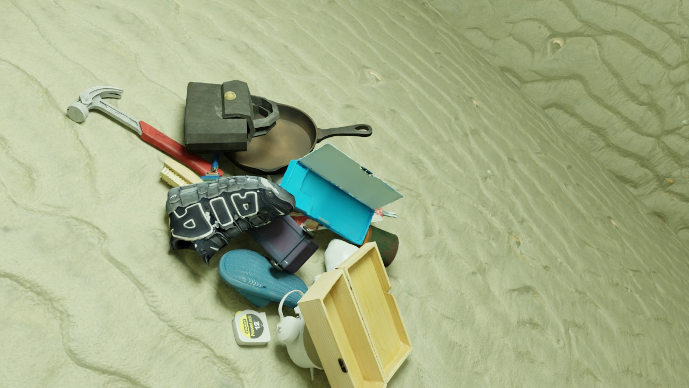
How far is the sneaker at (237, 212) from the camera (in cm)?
89.5
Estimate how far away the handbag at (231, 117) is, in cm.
107.9
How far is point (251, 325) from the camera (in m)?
0.883
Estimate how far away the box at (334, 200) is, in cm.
104.8
